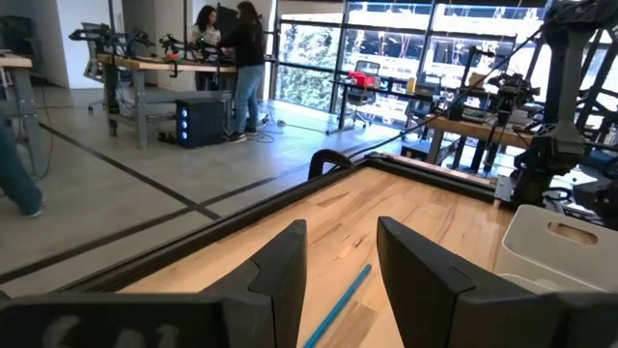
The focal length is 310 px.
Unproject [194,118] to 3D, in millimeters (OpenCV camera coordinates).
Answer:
(-1313, -663, 3480)

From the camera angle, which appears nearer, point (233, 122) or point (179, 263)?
point (179, 263)

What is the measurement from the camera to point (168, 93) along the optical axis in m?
3.465

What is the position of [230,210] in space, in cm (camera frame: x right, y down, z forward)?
(-60.6, 23.8, 231.2)

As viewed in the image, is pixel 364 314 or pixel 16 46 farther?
pixel 16 46

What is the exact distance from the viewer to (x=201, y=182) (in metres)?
2.737

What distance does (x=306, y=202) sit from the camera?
1.869 feet

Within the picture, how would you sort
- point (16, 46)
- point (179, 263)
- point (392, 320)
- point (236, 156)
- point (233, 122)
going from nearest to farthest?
point (392, 320), point (179, 263), point (236, 156), point (233, 122), point (16, 46)

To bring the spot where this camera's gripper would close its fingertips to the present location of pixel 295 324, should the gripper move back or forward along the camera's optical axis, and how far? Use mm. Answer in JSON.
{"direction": "back", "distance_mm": 28}

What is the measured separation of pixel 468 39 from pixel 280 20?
2.887 metres

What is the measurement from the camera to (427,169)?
805 mm

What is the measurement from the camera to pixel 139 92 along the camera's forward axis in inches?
130.46

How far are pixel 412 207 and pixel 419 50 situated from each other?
4.319m

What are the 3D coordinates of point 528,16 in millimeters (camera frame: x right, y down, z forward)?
(2551, -1897, 3651)

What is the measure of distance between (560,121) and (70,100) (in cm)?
620.4

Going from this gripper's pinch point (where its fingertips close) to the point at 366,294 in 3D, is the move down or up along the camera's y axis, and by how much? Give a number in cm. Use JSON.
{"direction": "down", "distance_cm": 11.5}

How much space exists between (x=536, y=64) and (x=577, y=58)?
373.7cm

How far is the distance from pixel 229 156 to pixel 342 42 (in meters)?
2.626

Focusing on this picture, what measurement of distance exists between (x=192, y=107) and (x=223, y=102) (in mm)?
383

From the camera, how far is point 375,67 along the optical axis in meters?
4.623

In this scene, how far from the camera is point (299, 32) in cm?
502.9

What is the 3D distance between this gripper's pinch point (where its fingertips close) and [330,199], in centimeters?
48.4

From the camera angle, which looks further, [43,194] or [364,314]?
[43,194]

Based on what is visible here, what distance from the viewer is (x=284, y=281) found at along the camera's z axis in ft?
0.217

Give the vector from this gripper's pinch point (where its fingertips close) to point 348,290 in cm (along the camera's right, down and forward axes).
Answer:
(3.1, 11.1, 25.1)

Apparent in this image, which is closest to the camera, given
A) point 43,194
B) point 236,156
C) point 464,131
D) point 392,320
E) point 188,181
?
point 392,320

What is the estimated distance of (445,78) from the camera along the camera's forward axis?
4222 millimetres
